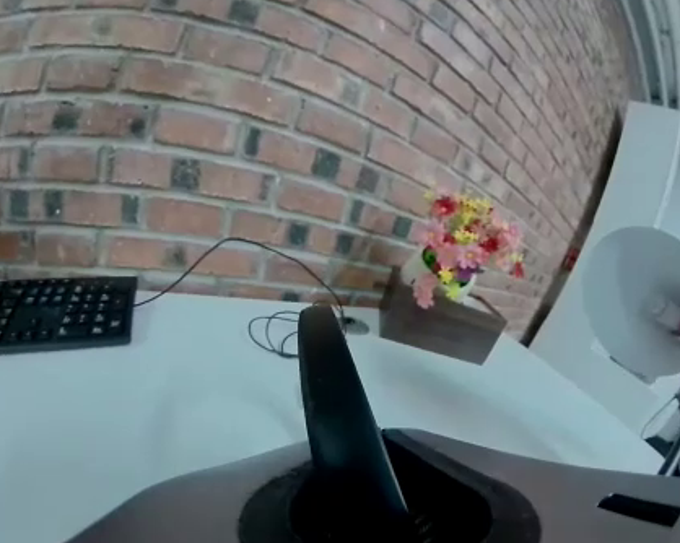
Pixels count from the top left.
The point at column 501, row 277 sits sixty-nine centimetres from the camera.
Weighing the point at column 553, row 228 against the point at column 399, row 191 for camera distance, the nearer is the point at column 399, row 191.
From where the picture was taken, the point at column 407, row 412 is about twenty-three centimetres away.
